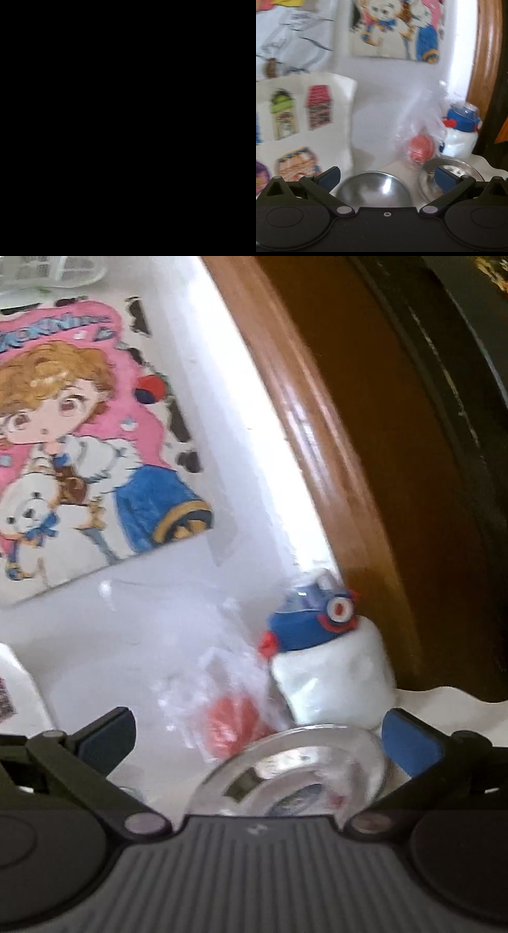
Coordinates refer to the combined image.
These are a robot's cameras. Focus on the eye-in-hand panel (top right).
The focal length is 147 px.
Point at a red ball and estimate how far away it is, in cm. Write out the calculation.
Position in the image: (422, 147)
Opposite edges: (413, 137), (428, 160)
Apparent size = √((428 − 413)² + (160 − 137)²) = 27 px
Real size ≈ 6.5 cm
Depth = focal length × real size / apparent size = 147 × 6.5 / 27 = 35.4 cm
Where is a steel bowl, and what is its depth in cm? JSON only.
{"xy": [374, 188], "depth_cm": 25.1}
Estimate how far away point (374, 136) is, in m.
0.288
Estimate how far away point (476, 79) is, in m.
0.340
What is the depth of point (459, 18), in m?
0.299
